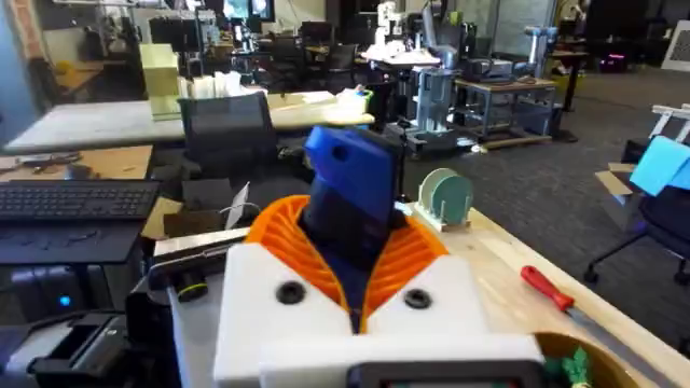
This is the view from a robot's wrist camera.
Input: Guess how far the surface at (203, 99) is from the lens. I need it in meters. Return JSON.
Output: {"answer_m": 2.025}
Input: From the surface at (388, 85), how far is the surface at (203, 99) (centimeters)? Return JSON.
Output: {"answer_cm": 252.3}
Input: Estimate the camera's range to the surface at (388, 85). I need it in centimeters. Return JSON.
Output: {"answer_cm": 417.3}
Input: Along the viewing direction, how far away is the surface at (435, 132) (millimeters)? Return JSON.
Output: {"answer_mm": 4386}
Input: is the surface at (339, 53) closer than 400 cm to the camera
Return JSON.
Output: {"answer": false}
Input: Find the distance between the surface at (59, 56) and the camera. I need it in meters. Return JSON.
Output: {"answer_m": 4.473}
